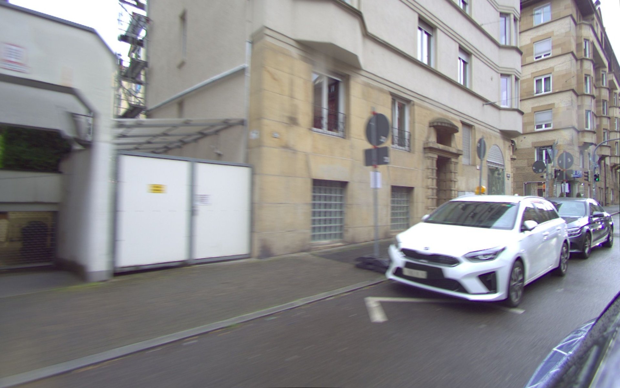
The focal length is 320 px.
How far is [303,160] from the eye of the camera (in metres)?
7.84

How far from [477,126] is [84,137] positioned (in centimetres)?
1476

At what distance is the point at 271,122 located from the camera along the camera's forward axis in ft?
23.7

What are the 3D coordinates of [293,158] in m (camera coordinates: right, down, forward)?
(-0.30, -0.72, 7.61)

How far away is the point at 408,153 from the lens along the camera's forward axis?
10768mm

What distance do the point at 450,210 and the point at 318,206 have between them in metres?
3.16

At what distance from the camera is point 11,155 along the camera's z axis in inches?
508

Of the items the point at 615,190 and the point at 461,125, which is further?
the point at 615,190

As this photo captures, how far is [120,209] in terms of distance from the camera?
5.48m

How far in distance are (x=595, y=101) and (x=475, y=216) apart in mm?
33991

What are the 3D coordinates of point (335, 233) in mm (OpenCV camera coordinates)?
(851, 1165, 9013)

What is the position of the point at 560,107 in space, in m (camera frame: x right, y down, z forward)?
(22.85, -7.16, 28.82)

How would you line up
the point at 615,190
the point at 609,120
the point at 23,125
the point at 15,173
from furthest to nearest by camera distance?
the point at 615,190 > the point at 609,120 > the point at 15,173 > the point at 23,125

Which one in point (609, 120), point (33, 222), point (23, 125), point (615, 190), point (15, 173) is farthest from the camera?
point (615, 190)

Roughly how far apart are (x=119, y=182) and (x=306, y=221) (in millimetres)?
4052

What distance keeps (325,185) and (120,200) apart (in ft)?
15.8

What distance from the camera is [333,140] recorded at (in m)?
8.53

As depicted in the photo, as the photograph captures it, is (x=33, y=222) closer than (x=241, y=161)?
No

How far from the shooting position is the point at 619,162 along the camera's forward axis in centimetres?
4401

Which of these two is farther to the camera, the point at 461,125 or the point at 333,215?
the point at 461,125

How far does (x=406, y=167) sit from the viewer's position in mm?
10697

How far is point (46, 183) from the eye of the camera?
1131cm

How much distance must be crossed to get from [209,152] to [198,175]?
319 cm
